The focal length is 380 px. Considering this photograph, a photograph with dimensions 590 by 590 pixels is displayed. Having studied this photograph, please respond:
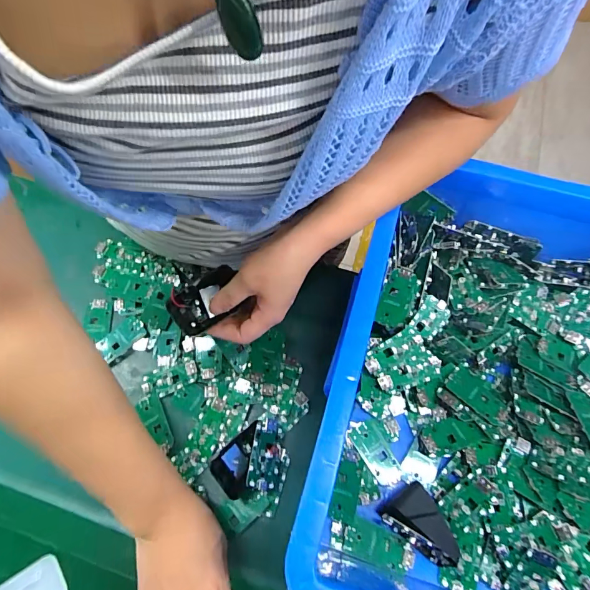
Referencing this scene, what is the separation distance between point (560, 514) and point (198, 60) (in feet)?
1.472

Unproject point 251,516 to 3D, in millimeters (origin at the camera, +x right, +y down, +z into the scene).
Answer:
(-42, 216, 372)

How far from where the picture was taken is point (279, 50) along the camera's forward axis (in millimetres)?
171

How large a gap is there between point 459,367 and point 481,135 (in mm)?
240

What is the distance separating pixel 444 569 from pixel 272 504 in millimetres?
167

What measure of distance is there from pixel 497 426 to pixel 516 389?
51mm

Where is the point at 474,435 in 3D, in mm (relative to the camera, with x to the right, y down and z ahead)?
(182, 142, 388)

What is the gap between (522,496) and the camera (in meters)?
0.354

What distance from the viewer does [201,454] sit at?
0.392 meters

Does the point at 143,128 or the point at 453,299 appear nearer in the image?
the point at 143,128

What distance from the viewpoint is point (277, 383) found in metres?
0.424

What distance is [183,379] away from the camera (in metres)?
0.424

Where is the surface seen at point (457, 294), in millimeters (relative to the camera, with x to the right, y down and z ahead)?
(175, -1, 412)

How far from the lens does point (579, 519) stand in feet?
1.117

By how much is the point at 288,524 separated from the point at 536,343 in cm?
32.7

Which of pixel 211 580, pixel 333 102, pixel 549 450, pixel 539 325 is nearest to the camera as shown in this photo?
pixel 333 102

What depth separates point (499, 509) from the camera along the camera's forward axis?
353 mm

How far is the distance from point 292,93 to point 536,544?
1.358ft

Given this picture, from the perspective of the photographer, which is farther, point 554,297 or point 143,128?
point 554,297

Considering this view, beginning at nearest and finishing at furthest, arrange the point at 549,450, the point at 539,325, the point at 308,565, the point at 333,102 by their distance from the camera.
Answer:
the point at 333,102 → the point at 308,565 → the point at 549,450 → the point at 539,325

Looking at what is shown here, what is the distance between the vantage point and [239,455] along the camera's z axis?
37.6 cm

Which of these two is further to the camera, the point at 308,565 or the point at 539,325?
the point at 539,325

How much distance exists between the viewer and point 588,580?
0.332m
